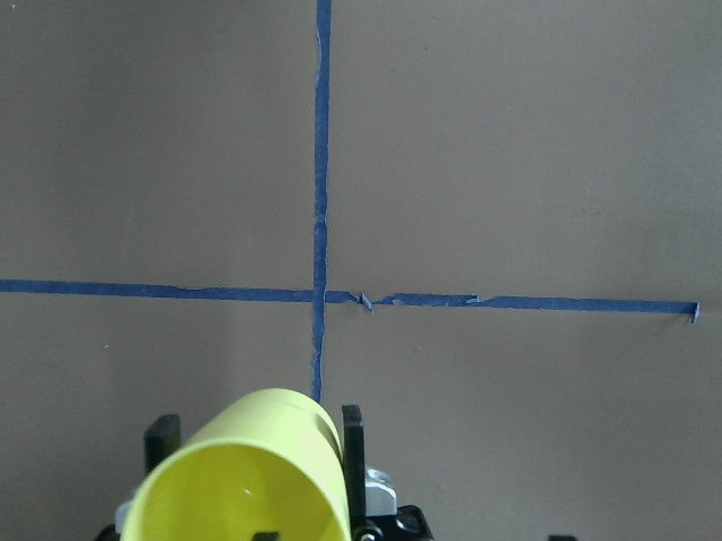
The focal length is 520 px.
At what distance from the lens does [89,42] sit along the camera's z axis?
36.5cm

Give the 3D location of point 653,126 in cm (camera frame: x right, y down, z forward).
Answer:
(22.0, -10.7, 39.3)

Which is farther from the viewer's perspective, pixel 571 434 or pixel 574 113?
pixel 571 434

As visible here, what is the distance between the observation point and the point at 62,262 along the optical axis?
395mm

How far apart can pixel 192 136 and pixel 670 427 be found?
456mm

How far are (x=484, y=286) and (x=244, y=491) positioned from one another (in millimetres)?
265

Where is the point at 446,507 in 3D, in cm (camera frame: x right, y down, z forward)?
(7.2, 20.6, 45.0)

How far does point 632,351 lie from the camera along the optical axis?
1.405 feet

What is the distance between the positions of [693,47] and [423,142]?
0.690ft

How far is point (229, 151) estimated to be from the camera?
384 millimetres

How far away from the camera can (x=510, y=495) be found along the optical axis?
0.450 m

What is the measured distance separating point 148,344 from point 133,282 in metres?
0.051

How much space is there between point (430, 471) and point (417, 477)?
1.2cm

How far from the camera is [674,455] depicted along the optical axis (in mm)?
449

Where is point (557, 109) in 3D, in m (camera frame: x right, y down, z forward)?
(0.145, -0.118, 0.388)

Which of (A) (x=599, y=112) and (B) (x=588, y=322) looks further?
(B) (x=588, y=322)

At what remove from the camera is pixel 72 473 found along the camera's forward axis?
1.408 ft

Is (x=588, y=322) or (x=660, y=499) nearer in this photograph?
(x=588, y=322)

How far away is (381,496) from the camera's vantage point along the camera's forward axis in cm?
20.0

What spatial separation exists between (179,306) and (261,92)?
0.567 ft

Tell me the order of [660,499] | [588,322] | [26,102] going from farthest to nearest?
[660,499] → [588,322] → [26,102]

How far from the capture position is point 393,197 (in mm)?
396

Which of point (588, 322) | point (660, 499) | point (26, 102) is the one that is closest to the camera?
point (26, 102)
